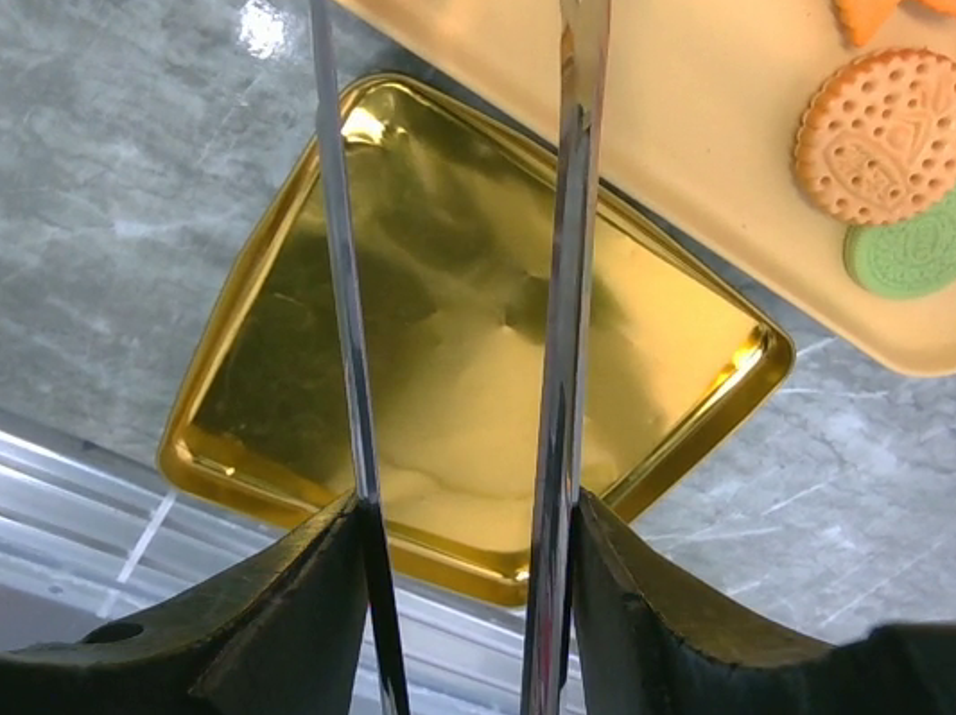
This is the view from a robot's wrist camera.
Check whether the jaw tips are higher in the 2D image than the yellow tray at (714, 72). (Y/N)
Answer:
N.
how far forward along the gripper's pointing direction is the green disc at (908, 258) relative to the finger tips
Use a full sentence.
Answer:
Moving straight along its axis, the tool tip reaches the level of the green disc at (908, 258) after 4 inches.
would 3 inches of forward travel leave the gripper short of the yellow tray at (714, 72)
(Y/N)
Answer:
Y
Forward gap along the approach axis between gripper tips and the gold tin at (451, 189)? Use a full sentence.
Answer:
Only counting the approach direction, the gold tin at (451, 189) is forward of the fingertip plane by 4 inches.
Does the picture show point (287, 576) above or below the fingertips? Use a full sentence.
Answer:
In the picture, point (287, 576) is below the fingertips.
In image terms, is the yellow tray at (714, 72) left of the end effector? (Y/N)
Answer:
N
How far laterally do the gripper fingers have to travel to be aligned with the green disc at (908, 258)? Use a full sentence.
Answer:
Relative to the jaws, the side-to-side position of the green disc at (908, 258) is 5 inches right.
